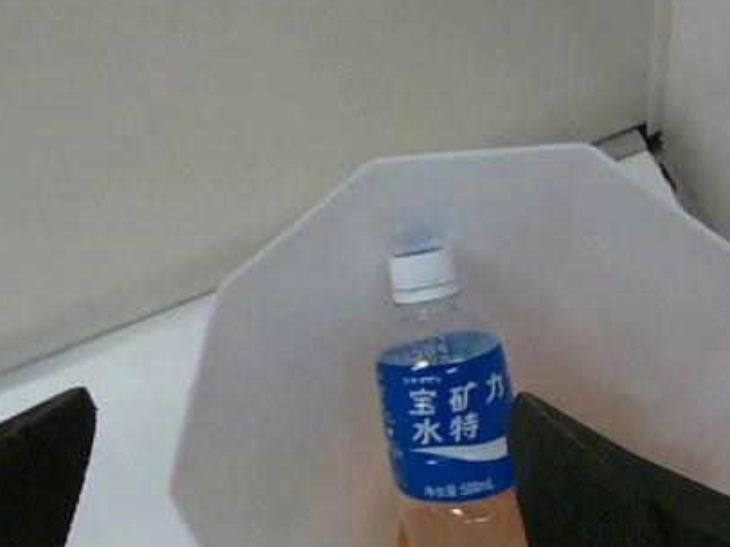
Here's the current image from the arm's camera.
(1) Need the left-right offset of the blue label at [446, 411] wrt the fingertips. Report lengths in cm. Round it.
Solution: right 6
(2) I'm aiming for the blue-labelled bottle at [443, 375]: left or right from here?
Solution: right
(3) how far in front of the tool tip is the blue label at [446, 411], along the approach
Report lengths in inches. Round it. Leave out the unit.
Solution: 4
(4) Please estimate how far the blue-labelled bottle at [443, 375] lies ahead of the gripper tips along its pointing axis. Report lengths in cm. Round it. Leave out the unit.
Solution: 10
